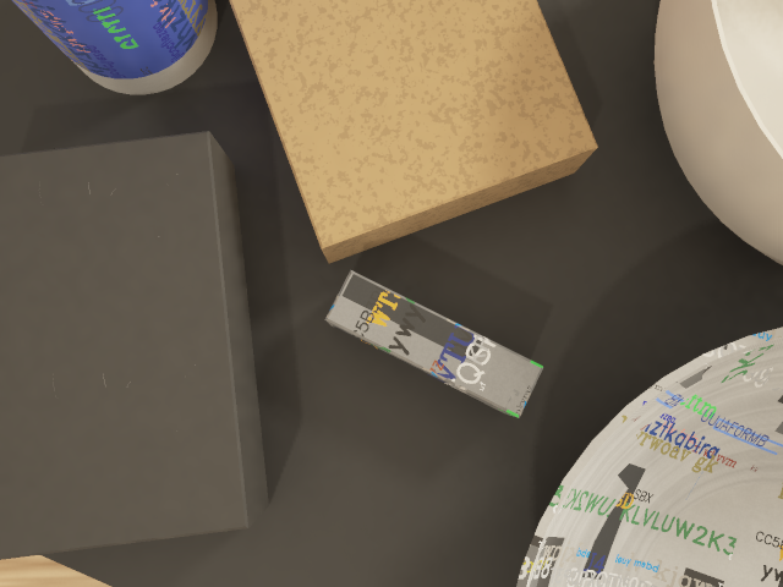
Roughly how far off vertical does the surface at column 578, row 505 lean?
37°
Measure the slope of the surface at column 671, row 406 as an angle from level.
54°
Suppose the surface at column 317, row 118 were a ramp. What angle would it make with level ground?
0°
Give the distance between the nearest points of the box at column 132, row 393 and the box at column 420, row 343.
1.1 inches
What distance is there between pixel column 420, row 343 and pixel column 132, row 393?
3.5 inches
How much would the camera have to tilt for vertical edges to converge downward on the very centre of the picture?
6°
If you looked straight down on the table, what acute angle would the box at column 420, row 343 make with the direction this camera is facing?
66°
